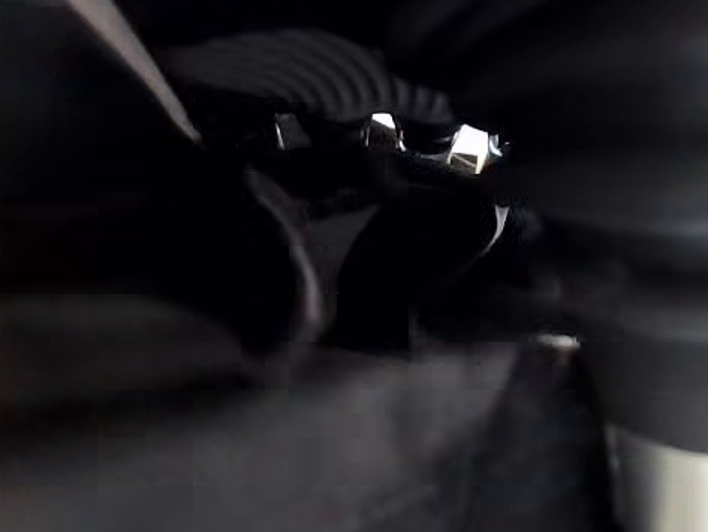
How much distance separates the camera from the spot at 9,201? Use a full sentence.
The spot at 9,201 sits 9.2 cm from the camera.
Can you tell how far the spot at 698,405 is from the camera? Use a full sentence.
The spot at 698,405 sits 5.9 cm from the camera.
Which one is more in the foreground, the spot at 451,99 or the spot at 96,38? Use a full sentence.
Of the spot at 451,99 and the spot at 96,38, nearest the camera position is the spot at 451,99.
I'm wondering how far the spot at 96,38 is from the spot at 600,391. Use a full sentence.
The distance of the spot at 600,391 from the spot at 96,38 is about 10.5 cm.
